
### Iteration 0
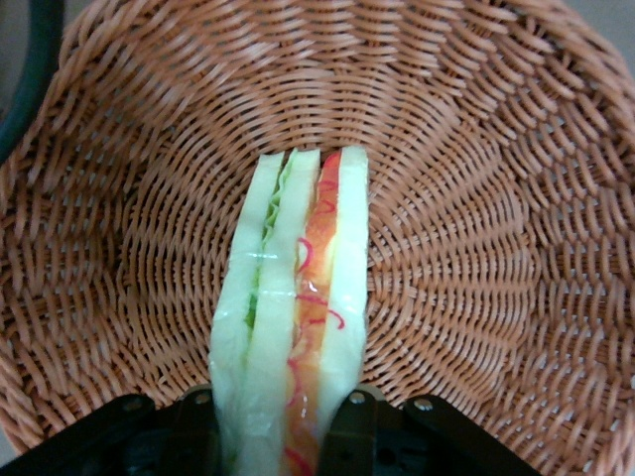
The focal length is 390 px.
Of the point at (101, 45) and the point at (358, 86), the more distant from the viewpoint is the point at (358, 86).

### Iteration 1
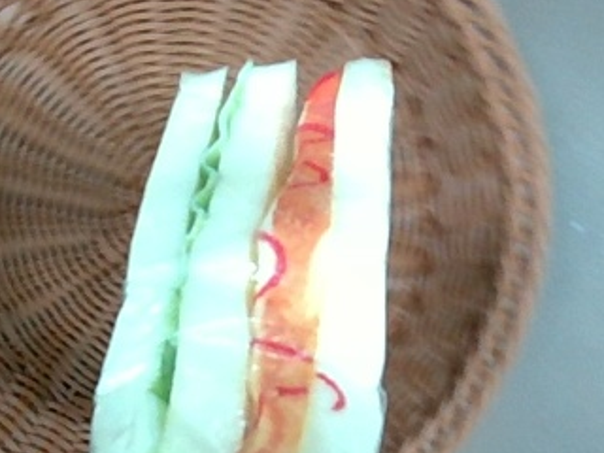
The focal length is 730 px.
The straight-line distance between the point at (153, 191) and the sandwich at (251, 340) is 5 cm.
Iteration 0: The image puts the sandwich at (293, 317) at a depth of 13 cm.
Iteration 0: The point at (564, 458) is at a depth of 9 cm.
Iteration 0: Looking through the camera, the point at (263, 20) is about 17 cm away.
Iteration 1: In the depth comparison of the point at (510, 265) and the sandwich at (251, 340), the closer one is the sandwich at (251, 340).
